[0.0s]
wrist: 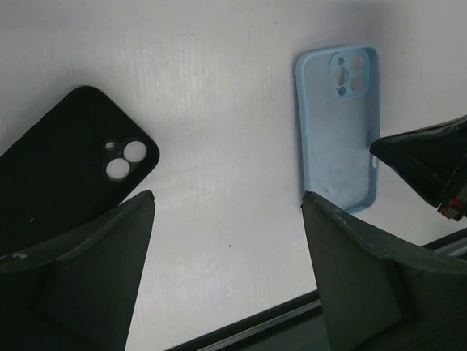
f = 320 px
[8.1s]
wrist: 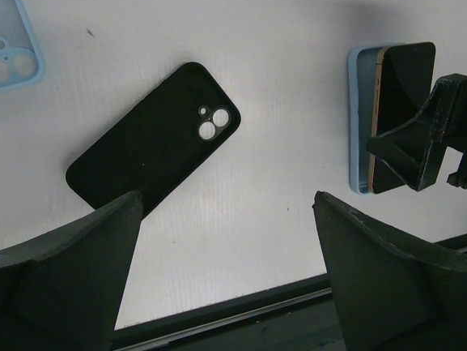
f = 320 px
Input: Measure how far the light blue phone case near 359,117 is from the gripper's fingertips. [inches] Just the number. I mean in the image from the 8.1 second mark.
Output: 10.0
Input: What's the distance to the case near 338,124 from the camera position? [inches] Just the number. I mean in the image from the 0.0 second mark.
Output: 12.3
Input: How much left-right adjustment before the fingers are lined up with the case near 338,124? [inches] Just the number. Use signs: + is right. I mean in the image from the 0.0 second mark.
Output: 4.2
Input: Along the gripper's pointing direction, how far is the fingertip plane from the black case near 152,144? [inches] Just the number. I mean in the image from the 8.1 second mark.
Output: 4.2
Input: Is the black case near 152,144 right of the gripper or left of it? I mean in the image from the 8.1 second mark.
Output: left
